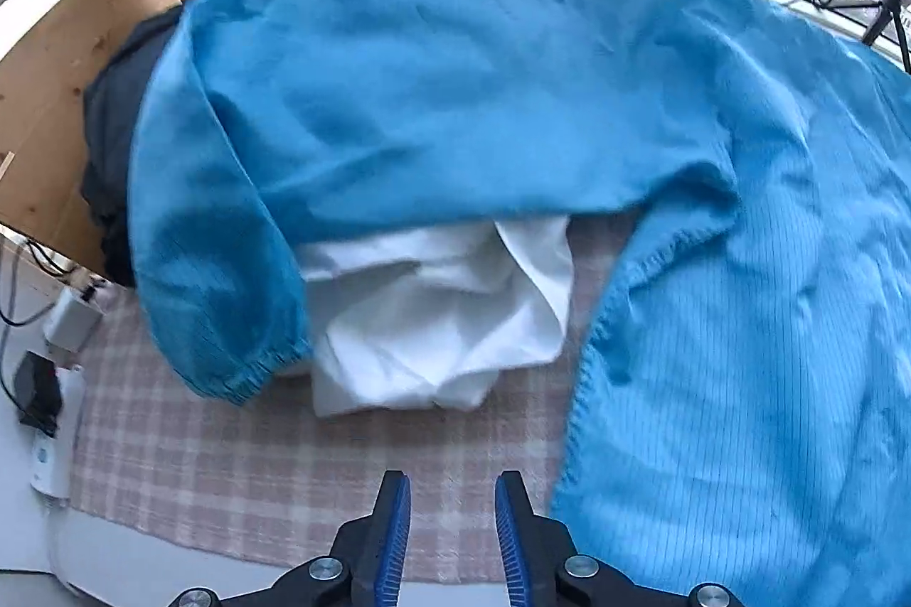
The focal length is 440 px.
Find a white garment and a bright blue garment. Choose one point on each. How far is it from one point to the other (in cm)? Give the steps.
White garment: at (416, 318), depth ≈ 21.9 cm
Bright blue garment: at (796, 421), depth ≈ 18.7 cm
Gap in the image plane ≈ 21.6 cm
Depth gap = 21.9 − 18.7 = 3.2 cm
Distance = √(gap in the image plane² + depth gap²) = √(21.6² + 3.2²) = 21.8 cm
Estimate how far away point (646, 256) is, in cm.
23.2
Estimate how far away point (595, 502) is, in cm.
19.8
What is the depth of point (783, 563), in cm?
16.7
